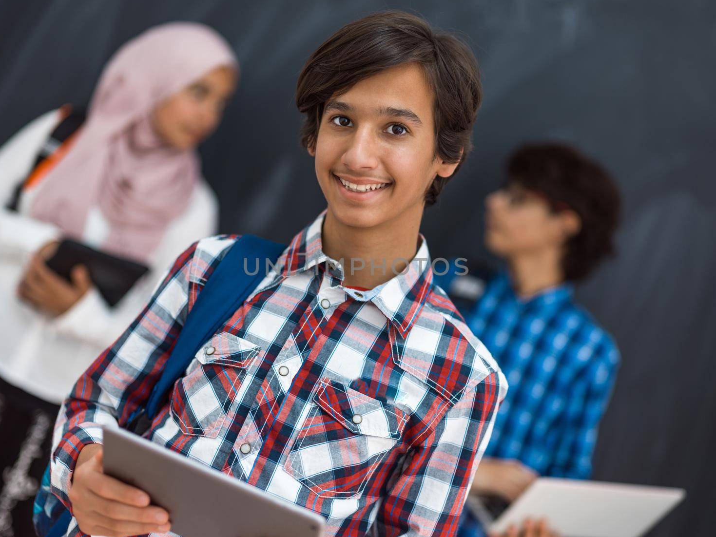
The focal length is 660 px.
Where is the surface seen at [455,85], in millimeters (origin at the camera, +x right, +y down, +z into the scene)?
(156, -294, 1065)

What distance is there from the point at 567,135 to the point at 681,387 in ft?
3.81

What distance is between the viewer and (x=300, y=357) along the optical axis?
107 cm

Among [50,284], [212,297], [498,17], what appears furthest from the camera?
[498,17]

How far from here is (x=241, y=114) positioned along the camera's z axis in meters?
2.30

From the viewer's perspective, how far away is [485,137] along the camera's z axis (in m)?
2.50

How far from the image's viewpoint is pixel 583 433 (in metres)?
2.17

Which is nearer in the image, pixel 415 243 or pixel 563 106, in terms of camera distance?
pixel 415 243

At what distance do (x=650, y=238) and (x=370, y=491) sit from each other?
204cm

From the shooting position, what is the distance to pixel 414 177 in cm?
106

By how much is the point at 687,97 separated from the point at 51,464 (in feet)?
8.44

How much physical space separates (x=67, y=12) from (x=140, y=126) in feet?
1.46

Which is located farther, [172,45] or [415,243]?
[172,45]

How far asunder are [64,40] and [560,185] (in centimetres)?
168

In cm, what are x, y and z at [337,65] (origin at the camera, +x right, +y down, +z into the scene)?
(-3, -31, 103)

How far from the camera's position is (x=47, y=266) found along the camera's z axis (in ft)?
6.63

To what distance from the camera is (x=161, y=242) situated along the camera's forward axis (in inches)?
85.6

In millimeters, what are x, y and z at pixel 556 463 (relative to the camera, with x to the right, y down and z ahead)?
(659, 645, 2211)

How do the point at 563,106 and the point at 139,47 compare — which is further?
the point at 563,106

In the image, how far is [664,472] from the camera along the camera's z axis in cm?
282

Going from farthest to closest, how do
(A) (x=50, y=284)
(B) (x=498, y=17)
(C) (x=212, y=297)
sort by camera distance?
(B) (x=498, y=17), (A) (x=50, y=284), (C) (x=212, y=297)

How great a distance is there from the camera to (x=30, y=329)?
2078mm

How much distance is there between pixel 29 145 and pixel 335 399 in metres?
1.56
